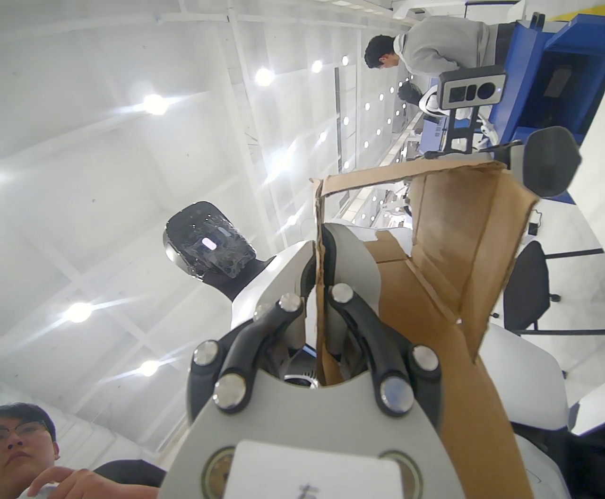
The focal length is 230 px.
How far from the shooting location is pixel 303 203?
18.882 feet

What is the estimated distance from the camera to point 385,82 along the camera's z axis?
21.631 feet

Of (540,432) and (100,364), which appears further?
(100,364)

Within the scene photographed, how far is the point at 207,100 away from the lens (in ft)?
11.397

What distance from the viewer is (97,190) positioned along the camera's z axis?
2774 mm

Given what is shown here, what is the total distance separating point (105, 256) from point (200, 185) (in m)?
1.732

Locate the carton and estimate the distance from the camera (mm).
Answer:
(453, 236), 147 mm

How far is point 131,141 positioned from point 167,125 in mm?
544

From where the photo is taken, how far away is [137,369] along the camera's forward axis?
3609 millimetres

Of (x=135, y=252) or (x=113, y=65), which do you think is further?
(x=135, y=252)

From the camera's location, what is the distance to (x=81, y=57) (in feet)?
7.539

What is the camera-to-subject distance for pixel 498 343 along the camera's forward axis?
1.379ft

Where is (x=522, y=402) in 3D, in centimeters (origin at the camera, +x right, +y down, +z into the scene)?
(34.6, 27.2, 34.2)

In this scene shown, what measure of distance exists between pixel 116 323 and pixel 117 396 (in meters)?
1.379

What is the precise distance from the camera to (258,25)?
3764 millimetres

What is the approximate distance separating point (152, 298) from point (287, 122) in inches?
166.03

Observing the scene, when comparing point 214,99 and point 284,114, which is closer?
point 214,99

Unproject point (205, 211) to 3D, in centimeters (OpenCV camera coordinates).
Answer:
(-25.9, -6.4, 55.3)
